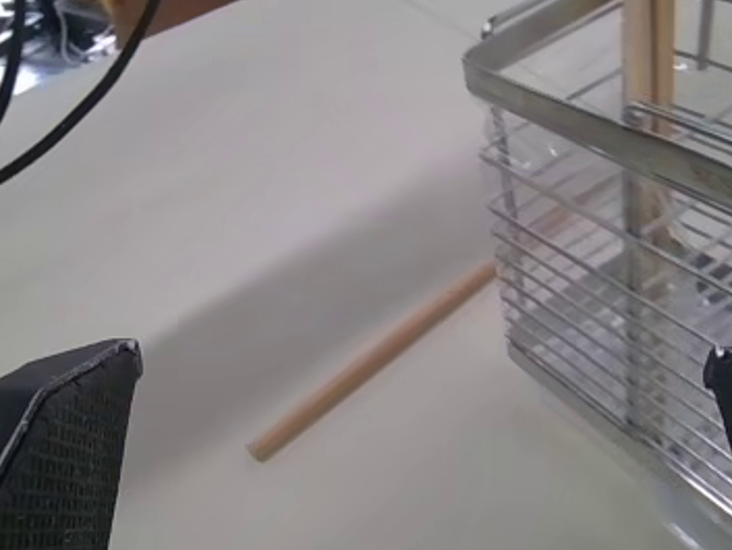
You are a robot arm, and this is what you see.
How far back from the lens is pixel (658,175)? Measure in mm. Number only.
200
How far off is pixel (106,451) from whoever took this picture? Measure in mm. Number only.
87
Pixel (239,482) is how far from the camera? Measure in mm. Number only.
317
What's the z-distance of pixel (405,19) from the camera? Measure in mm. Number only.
609
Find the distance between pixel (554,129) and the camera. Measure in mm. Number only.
226
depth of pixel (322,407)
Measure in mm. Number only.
338
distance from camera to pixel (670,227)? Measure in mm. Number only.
219
